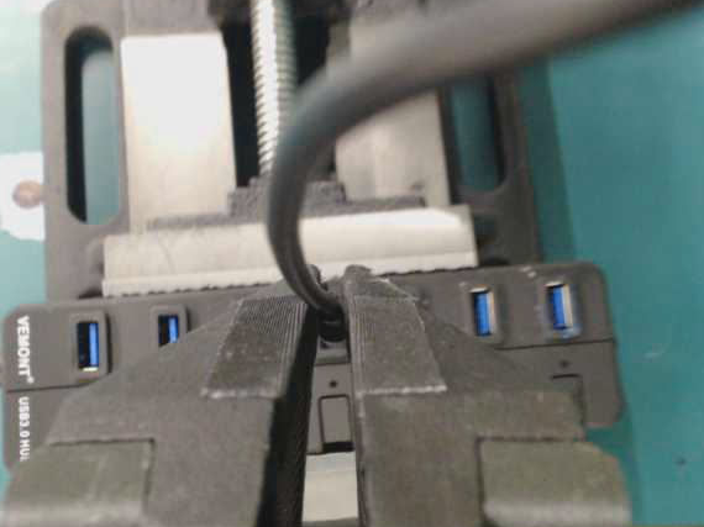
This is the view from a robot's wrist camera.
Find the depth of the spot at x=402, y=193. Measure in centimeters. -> The camera is 24.7 centimeters from the spot at x=402, y=193.
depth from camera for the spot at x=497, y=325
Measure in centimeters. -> Close to 21.4 centimeters.
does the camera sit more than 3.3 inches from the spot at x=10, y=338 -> Yes
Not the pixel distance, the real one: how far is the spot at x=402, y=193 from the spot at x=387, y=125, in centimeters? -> It's about 2.2 centimeters.
